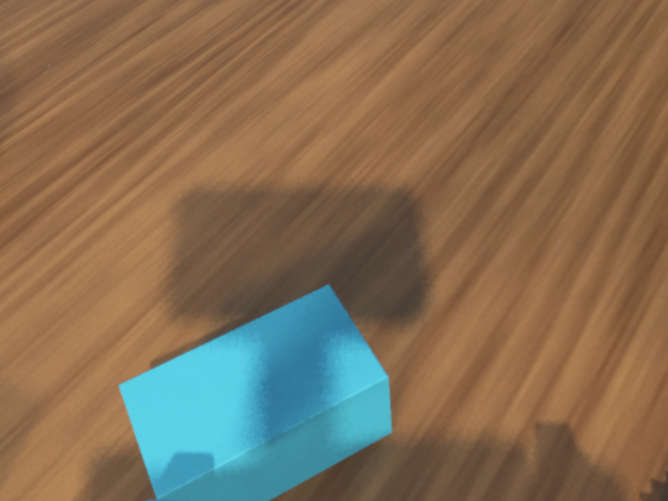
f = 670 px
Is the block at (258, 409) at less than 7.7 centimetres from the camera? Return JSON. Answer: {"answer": false}
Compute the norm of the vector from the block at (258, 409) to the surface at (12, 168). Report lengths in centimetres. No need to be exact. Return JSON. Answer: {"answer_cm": 15}
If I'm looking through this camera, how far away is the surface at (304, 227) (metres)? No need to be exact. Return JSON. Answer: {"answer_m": 0.21}
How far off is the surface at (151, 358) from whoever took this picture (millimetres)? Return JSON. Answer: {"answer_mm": 187}
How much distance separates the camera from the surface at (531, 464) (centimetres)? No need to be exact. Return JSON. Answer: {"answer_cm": 16}
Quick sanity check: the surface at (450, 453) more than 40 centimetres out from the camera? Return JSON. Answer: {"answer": false}
